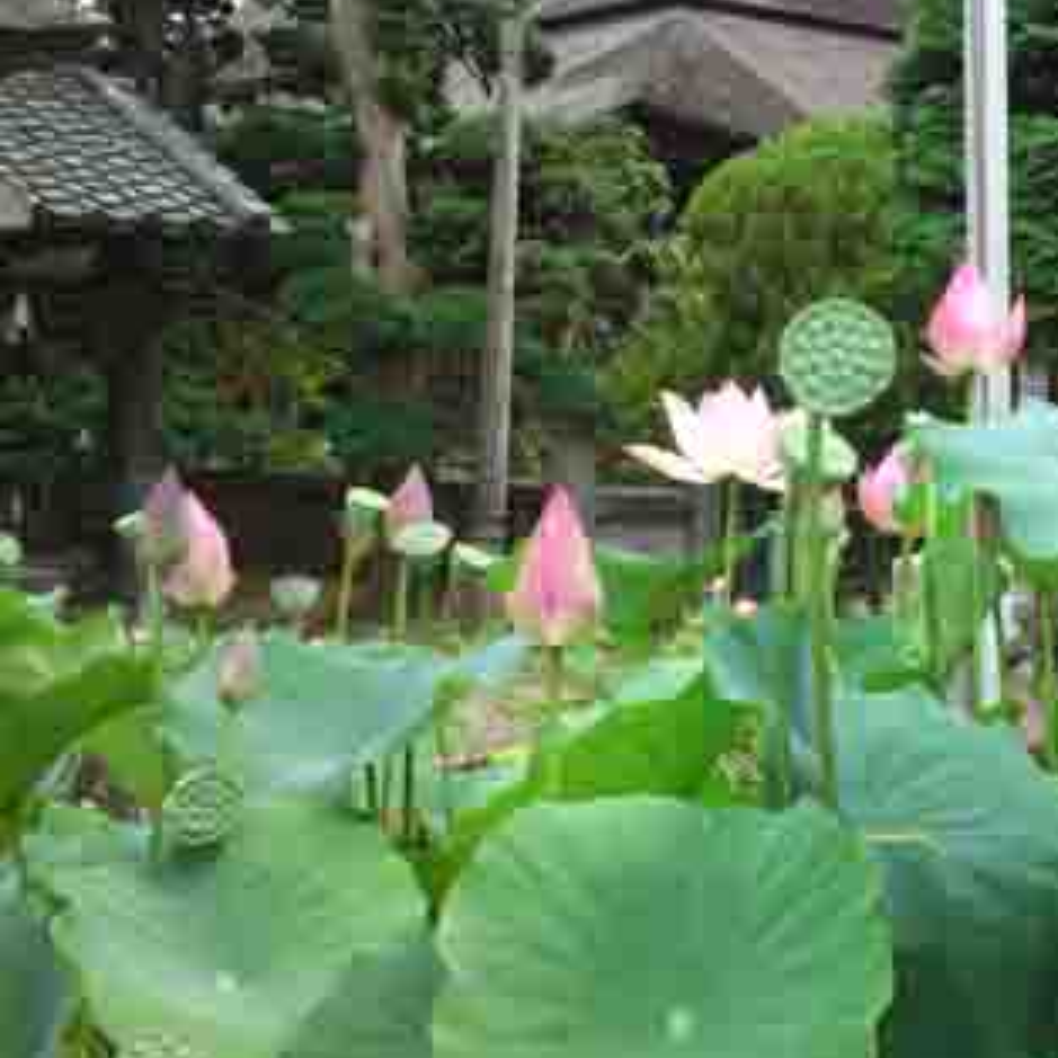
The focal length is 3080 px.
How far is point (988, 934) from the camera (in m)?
2.580
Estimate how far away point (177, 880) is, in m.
2.874
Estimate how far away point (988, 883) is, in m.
2.610
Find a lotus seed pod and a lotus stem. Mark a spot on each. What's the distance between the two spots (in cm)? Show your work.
Lotus seed pod: at (839, 356), depth ≈ 246.6 cm
Lotus stem: at (819, 620), depth ≈ 255.8 cm
Offset in the image plane ≈ 21.6 cm
Depth offset = 255.8 − 246.6 = 9.2 cm
Distance = √(offset in the image plane² + depth offset²) = √(21.6² + 9.2²) = 23.5 cm
